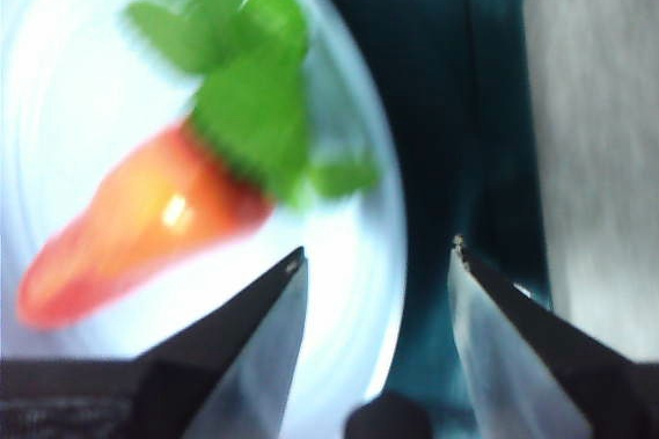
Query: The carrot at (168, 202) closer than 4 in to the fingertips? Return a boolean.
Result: true
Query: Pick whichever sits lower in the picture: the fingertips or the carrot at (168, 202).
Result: the fingertips
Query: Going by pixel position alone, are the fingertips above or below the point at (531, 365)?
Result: above
